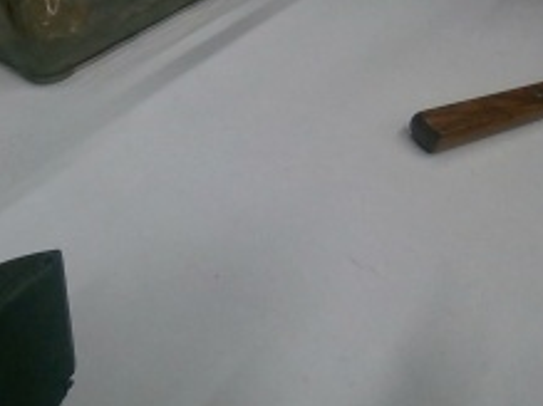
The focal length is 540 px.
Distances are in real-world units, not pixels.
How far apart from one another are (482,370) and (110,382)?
97 mm

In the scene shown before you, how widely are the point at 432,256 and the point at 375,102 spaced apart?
0.258 feet

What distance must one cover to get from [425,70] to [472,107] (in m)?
0.04

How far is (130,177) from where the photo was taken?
17.8 cm

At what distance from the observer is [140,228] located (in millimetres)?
163

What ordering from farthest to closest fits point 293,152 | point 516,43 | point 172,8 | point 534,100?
point 516,43 → point 172,8 → point 534,100 → point 293,152

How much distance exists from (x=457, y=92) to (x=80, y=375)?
18.5 centimetres

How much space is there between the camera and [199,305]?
147 mm

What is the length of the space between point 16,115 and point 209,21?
99mm

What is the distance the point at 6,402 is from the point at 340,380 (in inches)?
3.45

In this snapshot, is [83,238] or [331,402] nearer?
[331,402]

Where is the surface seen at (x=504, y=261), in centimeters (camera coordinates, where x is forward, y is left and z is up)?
(16.9, -7.4, -1.9)

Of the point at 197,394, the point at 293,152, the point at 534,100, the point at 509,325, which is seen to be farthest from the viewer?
the point at 534,100

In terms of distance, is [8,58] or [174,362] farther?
[8,58]

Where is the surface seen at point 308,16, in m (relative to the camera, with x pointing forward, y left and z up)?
(0.264, -0.018, 0.090)

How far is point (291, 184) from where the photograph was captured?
0.18 metres

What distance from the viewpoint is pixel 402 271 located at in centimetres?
16.2

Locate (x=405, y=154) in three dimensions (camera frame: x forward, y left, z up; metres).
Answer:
(0.200, -0.050, 0.018)

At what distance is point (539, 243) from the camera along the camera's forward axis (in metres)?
0.18

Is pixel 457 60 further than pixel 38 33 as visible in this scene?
Yes

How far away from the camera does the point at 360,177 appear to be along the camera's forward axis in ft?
0.62

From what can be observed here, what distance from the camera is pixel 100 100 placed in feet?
0.67

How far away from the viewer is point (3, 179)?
0.17 m
